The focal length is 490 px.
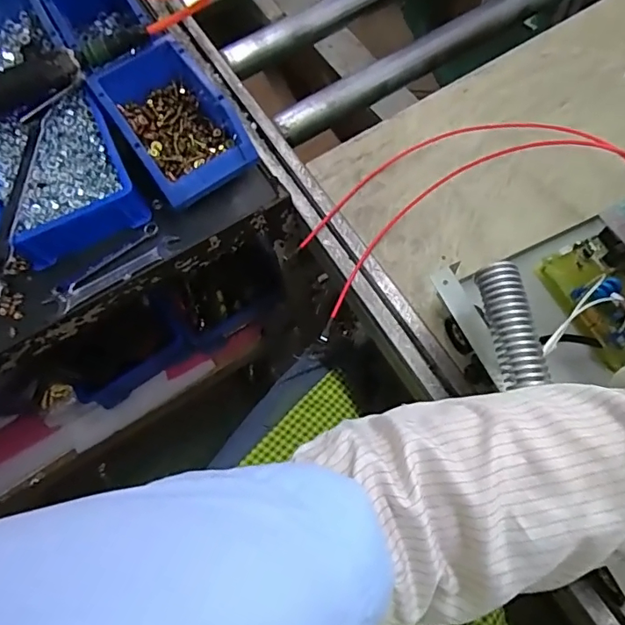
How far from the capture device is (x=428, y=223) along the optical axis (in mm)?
556

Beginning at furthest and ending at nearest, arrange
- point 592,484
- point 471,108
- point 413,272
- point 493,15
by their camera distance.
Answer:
point 493,15
point 471,108
point 413,272
point 592,484

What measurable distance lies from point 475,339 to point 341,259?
19.0 centimetres

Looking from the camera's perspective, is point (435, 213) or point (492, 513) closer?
point (492, 513)

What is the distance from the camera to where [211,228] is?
0.561 metres

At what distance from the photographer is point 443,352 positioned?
50.4 centimetres

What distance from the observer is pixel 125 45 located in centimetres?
55.6

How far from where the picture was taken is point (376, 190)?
0.574 m

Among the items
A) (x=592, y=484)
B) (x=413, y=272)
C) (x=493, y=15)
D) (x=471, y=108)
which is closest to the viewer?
(x=592, y=484)

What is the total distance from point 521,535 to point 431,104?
0.533 meters

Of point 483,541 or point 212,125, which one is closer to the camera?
point 483,541

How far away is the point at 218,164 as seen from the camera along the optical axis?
1.808 feet

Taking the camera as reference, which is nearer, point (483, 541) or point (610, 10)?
point (483, 541)

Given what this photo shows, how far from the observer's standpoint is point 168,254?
55.1cm

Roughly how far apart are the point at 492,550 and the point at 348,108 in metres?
0.589

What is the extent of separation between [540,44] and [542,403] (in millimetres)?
570

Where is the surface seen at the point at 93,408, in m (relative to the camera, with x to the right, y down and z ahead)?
(-0.389, 0.170, 0.907)

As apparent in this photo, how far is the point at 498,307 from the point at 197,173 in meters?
0.354

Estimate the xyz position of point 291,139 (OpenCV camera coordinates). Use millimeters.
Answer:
(-27, -229, 647)

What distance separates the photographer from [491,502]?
0.225 meters

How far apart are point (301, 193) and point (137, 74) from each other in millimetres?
235

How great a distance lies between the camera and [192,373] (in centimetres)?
92.1

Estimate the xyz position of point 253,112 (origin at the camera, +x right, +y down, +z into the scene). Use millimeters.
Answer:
(-75, -256, 628)
